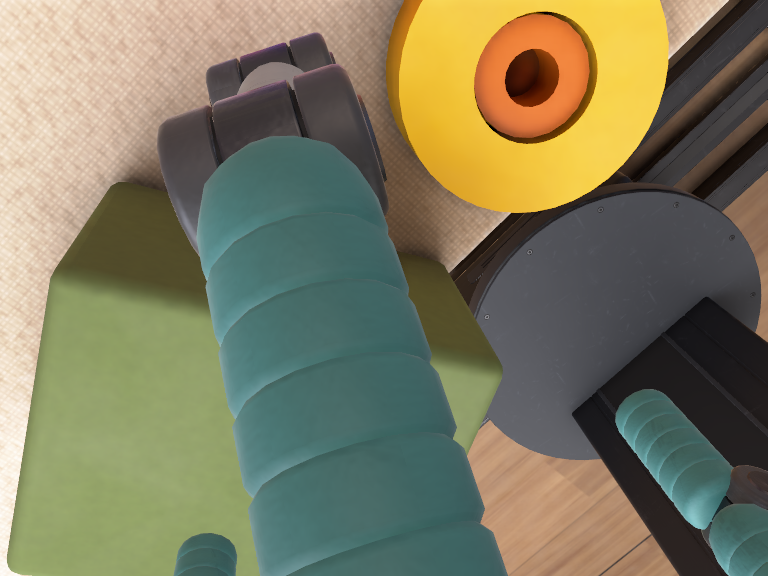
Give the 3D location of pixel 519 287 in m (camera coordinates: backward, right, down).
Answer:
(-0.927, 0.181, -0.001)

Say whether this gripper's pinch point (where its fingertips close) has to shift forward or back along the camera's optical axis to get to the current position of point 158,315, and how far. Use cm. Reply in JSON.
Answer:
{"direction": "forward", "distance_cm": 6.3}

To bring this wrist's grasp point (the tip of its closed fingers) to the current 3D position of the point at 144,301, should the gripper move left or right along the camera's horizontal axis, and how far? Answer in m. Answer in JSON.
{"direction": "left", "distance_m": 0.082}

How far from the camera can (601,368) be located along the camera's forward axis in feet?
3.299

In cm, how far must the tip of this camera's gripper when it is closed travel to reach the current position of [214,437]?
11.5

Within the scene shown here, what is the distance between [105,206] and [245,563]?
0.524 ft

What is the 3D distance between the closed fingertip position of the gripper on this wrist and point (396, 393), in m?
0.130

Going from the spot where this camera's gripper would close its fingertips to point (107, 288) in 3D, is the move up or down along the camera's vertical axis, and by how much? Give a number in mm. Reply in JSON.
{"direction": "up", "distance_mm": 22}

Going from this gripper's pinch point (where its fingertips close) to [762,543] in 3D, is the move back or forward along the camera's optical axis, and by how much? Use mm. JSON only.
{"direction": "back", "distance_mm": 37}

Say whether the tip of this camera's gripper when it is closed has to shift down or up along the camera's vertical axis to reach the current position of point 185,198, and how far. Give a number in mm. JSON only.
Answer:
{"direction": "up", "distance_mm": 30}

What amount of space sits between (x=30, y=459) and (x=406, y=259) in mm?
185

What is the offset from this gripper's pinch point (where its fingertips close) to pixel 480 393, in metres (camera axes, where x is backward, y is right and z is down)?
(-0.098, 0.037, 0.019)

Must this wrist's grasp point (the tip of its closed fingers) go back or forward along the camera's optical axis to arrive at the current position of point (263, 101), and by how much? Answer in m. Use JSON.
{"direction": "back", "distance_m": 0.115}

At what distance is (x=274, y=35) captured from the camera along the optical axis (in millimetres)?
308

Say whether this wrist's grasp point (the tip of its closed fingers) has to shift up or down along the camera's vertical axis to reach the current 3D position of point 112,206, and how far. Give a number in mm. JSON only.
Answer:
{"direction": "up", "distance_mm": 56}

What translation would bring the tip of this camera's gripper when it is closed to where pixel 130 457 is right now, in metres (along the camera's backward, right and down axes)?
(-0.086, -0.096, 0.042)

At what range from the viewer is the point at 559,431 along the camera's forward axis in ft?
3.425

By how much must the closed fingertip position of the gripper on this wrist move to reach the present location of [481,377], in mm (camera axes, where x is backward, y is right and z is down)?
(-95, 37, 13)

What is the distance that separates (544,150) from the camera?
0.313 meters

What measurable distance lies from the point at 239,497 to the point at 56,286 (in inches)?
4.28
